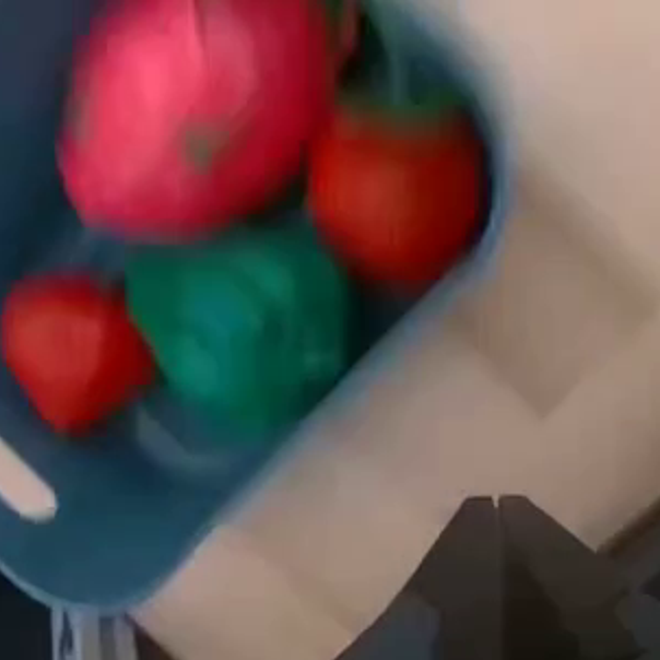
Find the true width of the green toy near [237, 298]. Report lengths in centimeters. 4.7
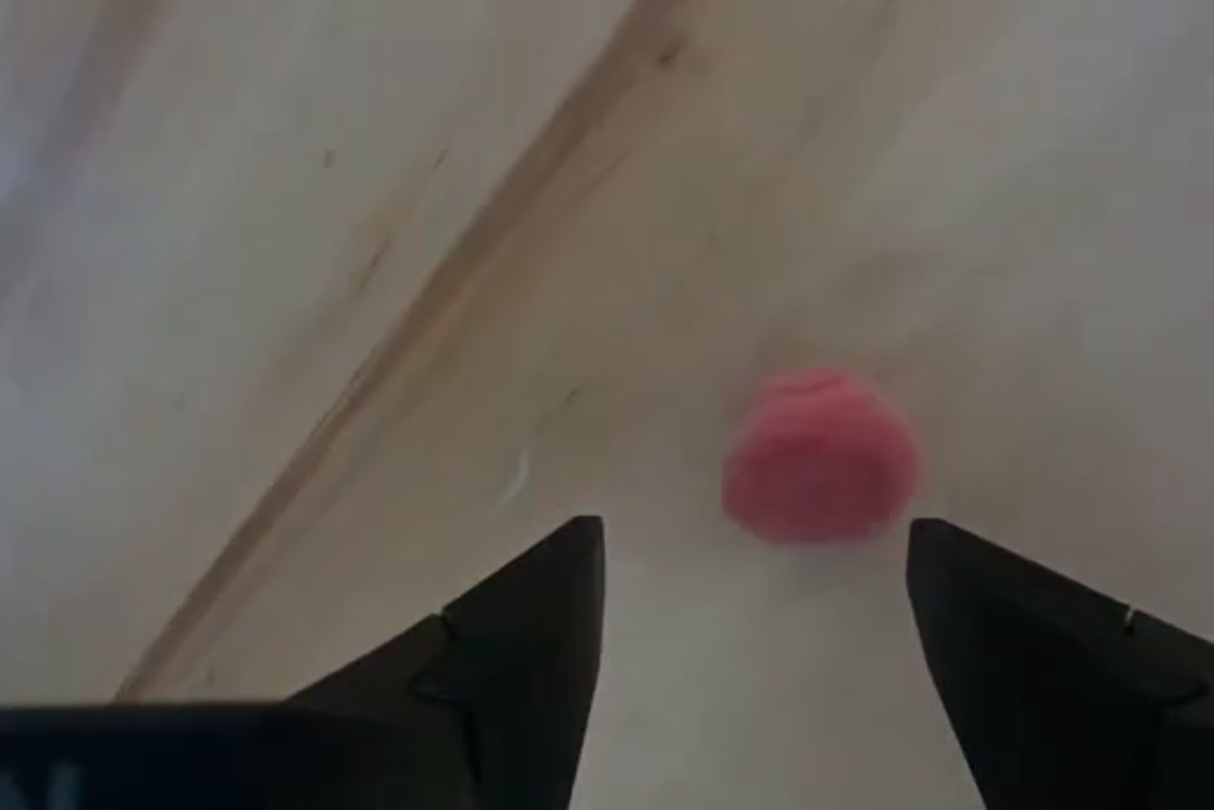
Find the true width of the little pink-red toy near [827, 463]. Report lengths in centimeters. 2.8
